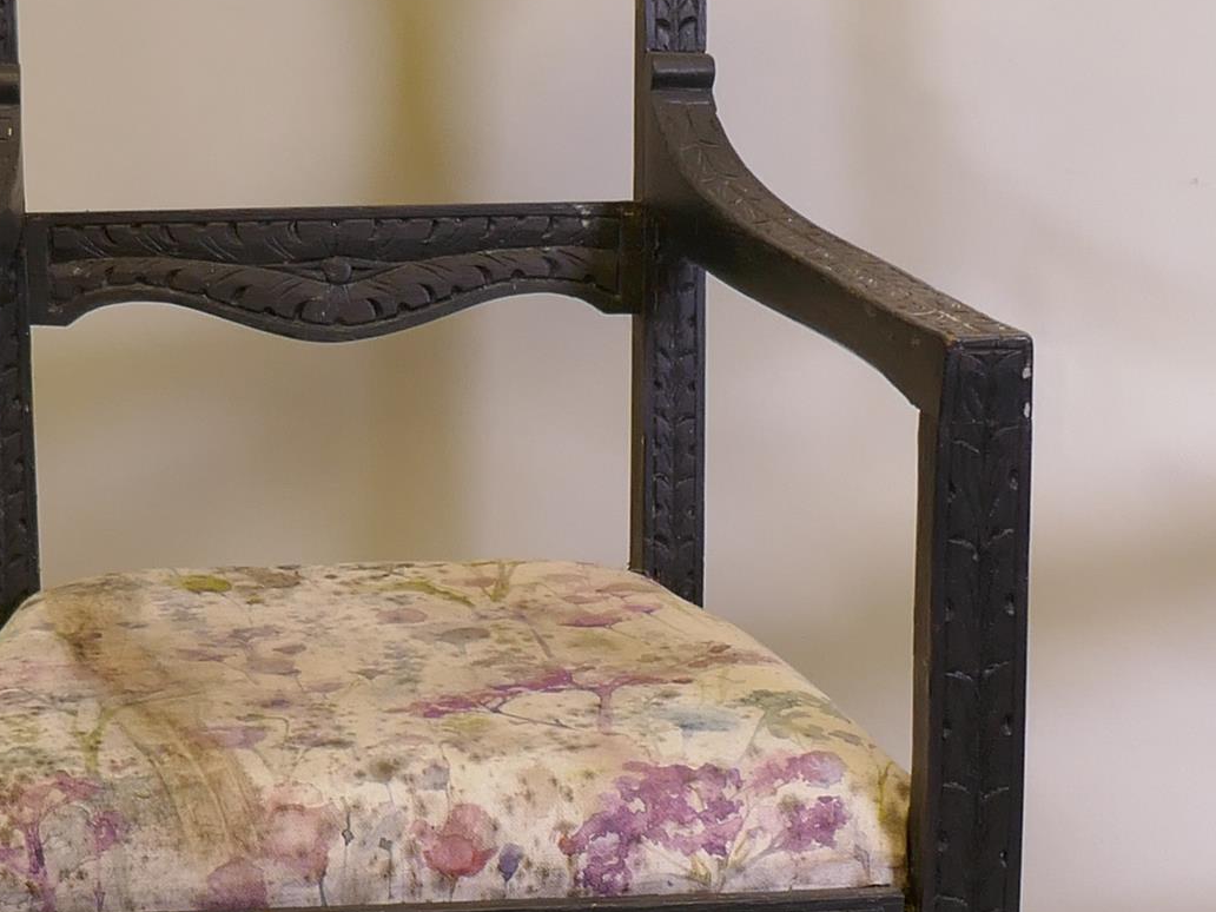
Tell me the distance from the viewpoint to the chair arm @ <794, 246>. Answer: 225 cm or so.
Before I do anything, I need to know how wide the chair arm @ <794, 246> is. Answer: I'd estimate 5 cm.
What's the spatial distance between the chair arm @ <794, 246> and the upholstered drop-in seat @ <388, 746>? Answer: Best guess: 37 cm.
